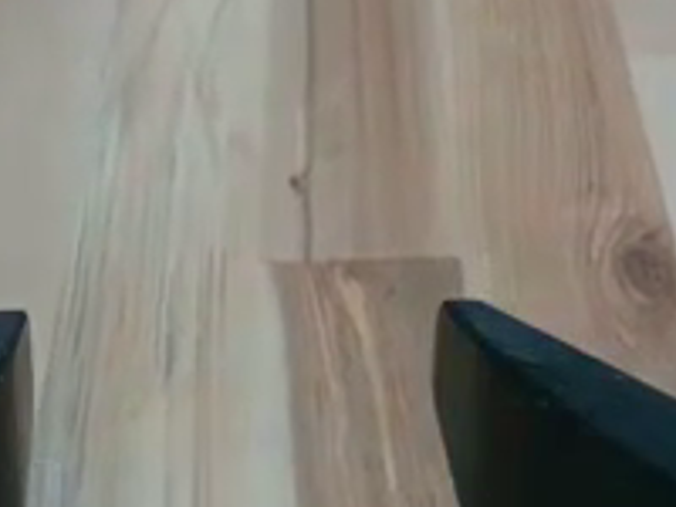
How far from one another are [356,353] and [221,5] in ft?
0.39

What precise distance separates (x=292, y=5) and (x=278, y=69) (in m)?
0.03

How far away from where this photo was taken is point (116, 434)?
223 millimetres

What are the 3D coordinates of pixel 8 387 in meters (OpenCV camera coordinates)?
(-0.028, 0.011, 0.089)

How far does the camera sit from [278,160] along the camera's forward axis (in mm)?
267

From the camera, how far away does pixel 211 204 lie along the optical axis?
25.9cm

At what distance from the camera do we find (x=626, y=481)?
0.08 metres

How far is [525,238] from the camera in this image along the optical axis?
0.25 m

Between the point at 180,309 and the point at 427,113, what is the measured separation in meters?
0.08

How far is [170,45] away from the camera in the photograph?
29.4 cm

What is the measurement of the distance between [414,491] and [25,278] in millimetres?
99

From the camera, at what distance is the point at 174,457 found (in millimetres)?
219

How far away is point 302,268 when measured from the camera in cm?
24.7

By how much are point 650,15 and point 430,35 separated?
5.4cm

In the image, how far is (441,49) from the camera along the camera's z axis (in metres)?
0.29

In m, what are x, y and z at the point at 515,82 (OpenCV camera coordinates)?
(0.042, -0.042, 0.279)

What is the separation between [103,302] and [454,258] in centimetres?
7.8

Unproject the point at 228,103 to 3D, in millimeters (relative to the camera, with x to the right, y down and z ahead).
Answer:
(-29, -39, 280)
